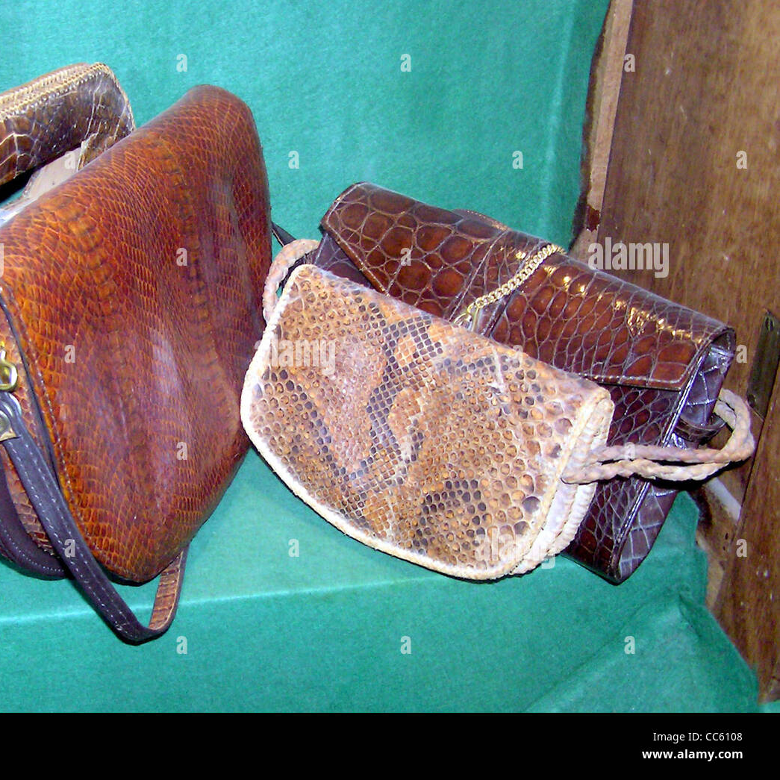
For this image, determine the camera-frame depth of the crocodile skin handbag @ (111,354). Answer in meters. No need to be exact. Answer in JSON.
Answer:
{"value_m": 0.61}
